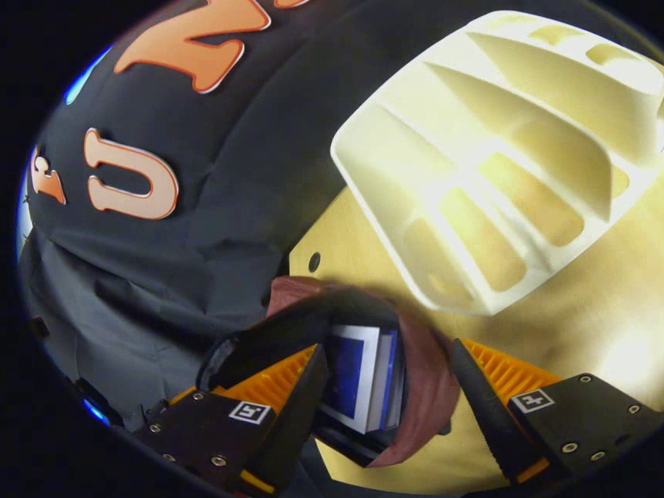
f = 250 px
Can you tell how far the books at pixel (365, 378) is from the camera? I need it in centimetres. Around 21.4 centimetres
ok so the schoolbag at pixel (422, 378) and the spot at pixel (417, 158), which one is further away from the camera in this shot The spot at pixel (417, 158)
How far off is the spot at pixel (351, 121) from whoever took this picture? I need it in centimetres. Around 24.2 centimetres
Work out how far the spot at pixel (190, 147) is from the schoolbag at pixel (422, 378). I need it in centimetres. Around 53.8 centimetres
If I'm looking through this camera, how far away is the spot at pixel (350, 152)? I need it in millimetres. Around 265 millimetres
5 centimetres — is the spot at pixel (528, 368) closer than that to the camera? No
